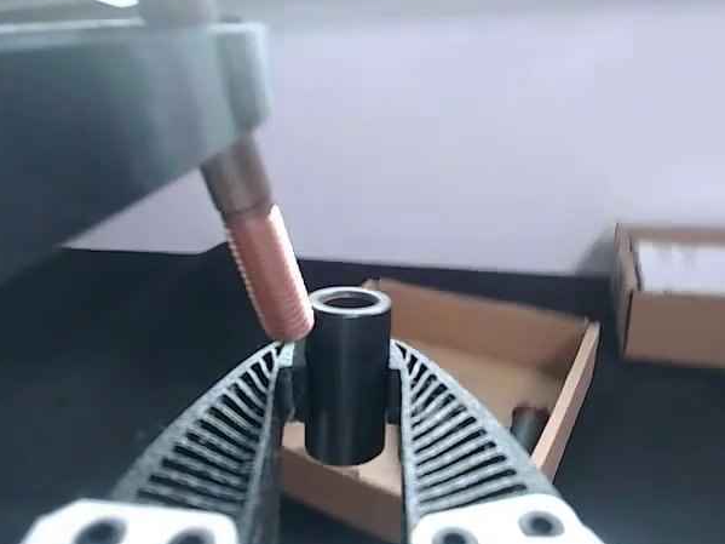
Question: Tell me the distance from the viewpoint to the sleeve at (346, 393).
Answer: Its depth is about 12.1 cm.

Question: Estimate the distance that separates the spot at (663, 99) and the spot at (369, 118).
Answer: Around 21.3 cm.

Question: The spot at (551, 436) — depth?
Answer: Around 24.6 cm.

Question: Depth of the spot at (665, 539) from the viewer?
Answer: Around 24.3 cm.

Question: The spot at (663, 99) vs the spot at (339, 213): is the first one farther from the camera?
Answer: No.

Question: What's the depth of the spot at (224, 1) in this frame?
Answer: Its depth is about 43.7 cm.

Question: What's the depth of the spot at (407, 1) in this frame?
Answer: Looks like 39.8 cm.

